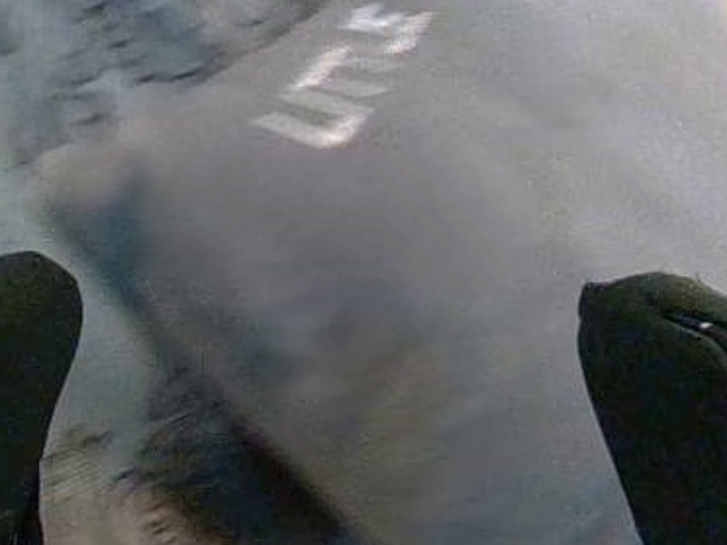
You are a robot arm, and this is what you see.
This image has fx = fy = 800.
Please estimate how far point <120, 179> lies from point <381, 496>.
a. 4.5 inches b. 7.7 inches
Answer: a
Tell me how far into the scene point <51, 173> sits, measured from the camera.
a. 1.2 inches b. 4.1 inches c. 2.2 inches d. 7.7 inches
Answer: d
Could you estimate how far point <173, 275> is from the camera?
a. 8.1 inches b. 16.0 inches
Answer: a
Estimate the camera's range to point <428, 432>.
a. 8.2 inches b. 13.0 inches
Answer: a
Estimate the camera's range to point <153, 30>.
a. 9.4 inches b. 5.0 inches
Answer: a
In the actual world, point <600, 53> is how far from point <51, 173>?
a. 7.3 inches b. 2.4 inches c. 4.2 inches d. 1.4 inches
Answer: a
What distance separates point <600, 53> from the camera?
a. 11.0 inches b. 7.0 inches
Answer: a
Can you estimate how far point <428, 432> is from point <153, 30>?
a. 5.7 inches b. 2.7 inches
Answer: a
